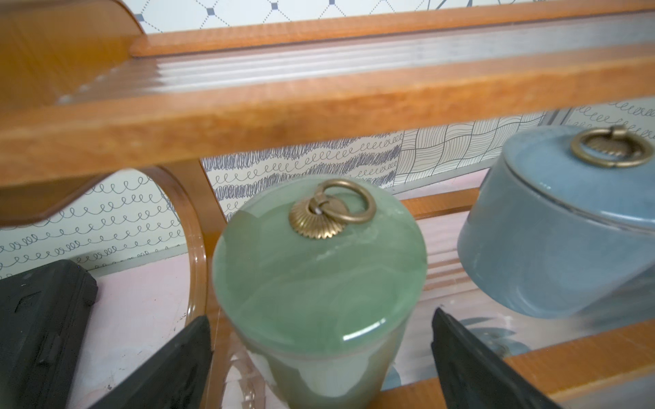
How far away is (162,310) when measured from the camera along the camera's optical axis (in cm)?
31.4

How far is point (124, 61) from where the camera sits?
9.6 centimetres

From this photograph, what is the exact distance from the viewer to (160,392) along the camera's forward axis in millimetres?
67

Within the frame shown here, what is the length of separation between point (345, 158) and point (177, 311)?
0.334 meters

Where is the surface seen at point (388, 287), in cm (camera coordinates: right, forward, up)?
(2.0, 7.0, -2.6)

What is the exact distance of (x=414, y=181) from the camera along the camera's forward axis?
503mm

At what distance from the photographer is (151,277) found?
350 millimetres

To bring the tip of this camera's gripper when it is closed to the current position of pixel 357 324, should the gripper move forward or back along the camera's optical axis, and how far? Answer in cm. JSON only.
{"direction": "back", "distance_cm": 3.1}

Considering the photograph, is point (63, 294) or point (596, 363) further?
point (63, 294)

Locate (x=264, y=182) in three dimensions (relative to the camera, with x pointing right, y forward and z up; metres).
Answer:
(-0.099, 0.389, 0.026)

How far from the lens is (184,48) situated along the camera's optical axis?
105 millimetres

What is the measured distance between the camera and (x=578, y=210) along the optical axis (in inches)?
3.89

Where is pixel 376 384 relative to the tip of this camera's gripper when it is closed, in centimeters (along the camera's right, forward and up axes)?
(2.3, 0.6, -2.6)

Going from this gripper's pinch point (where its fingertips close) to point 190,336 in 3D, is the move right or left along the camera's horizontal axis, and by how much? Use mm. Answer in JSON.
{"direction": "left", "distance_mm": 47}

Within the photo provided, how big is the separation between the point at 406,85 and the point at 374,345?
66 millimetres

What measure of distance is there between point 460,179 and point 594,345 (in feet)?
1.322

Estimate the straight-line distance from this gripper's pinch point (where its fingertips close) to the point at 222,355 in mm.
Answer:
81

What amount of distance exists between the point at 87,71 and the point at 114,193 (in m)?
0.327

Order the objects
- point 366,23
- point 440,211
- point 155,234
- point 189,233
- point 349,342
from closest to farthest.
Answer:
point 349,342 → point 366,23 → point 189,233 → point 440,211 → point 155,234

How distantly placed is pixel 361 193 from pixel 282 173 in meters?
0.314

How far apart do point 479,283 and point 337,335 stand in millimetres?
142

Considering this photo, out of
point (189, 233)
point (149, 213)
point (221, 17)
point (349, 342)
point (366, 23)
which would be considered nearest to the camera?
point (349, 342)

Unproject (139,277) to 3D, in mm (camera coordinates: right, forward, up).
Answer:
(-280, 351, -113)

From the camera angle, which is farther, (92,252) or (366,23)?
(92,252)

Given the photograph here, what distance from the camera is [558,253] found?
4.44 inches

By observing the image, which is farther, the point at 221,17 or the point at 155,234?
the point at 155,234

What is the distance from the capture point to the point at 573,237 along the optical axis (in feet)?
0.344
